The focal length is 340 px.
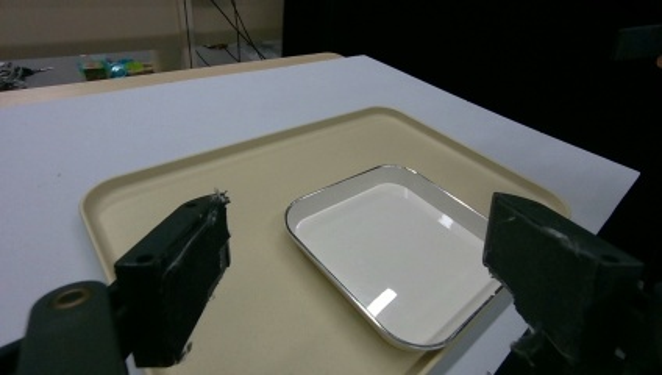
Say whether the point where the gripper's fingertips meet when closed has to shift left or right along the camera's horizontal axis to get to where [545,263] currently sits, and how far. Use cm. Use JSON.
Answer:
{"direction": "right", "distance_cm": 3.6}

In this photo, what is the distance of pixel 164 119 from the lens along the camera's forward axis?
0.45 meters

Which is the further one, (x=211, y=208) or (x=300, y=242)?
(x=300, y=242)

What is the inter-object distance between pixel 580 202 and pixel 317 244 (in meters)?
0.28

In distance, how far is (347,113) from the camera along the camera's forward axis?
17.91 inches

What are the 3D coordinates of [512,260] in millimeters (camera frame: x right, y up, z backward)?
(43, -17, -80)

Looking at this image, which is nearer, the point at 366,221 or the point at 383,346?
the point at 383,346

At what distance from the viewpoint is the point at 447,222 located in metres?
0.33

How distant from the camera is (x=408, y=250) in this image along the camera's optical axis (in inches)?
11.46

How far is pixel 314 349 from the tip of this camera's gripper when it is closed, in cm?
14.2

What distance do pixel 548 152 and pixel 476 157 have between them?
0.11 m

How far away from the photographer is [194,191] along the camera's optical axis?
0.33 metres

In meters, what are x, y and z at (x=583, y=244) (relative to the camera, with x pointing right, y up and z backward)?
(0.048, -0.011, -0.064)

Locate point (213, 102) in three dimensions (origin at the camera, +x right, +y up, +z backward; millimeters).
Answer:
(-174, 126, -497)

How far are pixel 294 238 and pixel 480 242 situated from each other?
0.555 ft

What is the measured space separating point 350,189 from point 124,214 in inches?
8.21

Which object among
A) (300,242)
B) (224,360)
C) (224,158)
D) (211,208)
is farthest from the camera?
(224,158)

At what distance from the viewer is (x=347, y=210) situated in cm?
32.8

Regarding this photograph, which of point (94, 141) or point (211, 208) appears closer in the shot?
point (211, 208)

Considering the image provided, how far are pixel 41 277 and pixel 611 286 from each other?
319 mm

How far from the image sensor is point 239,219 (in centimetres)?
30.6

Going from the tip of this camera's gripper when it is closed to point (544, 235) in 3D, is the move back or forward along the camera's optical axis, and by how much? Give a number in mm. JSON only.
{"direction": "back", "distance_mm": 42}

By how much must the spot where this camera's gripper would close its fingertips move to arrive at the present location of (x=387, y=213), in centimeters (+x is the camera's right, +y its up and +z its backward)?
(4.5, -1.7, -21.6)

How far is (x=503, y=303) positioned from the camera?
0.838ft

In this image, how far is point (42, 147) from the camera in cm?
37.8

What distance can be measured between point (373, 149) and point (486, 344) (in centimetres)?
25.0

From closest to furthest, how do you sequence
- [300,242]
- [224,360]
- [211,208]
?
[211,208], [224,360], [300,242]
